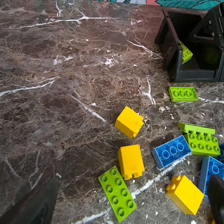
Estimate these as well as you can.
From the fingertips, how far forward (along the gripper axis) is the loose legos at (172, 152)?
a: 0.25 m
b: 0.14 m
b
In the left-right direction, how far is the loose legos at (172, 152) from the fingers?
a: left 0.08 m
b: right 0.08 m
b
